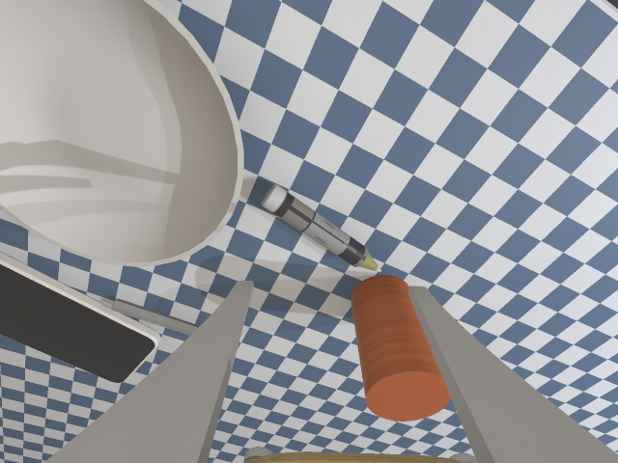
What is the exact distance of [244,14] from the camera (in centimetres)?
13.6

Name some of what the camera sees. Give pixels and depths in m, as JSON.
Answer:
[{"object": "phone", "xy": [70, 324], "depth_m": 0.226}, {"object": "marker", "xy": [318, 228], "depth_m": 0.175}, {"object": "cylinder", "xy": [395, 352], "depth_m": 0.156}, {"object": "bowl", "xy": [114, 130], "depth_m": 0.159}]

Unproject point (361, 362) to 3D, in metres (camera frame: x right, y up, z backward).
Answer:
(0.030, -0.074, -0.172)

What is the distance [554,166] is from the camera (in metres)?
0.169

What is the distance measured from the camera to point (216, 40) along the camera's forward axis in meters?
0.141

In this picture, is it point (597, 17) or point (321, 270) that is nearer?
point (597, 17)

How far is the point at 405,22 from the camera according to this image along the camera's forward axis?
5.39 inches

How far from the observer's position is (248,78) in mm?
149

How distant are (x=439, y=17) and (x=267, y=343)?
23.6cm

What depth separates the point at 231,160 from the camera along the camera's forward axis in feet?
0.490

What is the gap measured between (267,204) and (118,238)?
92 millimetres

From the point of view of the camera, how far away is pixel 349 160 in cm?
16.9

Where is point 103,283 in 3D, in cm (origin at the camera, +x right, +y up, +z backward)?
(-14.7, -3.7, -21.6)

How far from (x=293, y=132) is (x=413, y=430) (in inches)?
12.52

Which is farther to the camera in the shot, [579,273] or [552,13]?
[579,273]

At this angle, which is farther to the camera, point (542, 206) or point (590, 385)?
point (590, 385)

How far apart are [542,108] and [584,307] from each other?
0.159 m

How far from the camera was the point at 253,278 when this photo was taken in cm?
21.2
